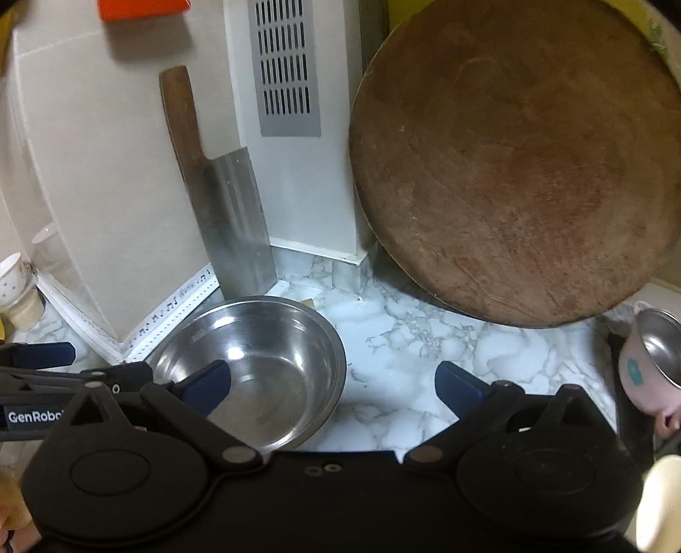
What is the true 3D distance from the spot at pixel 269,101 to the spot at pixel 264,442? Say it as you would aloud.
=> thirty-five centimetres
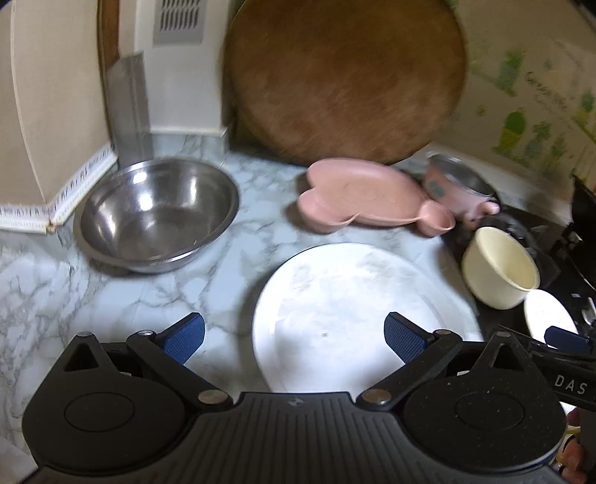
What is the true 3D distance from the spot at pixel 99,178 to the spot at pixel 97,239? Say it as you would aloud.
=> ten centimetres
